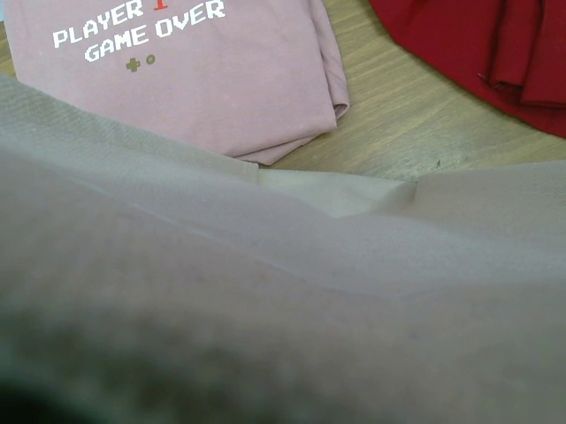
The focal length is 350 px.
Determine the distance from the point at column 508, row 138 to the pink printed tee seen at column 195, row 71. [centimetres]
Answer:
23.7 cm.
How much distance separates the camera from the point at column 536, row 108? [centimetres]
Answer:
24.4 cm.
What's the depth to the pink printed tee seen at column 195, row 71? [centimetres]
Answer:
25.4 cm.
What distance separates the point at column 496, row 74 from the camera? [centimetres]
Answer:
23.8 cm.
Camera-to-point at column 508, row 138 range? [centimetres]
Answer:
25.3 cm.
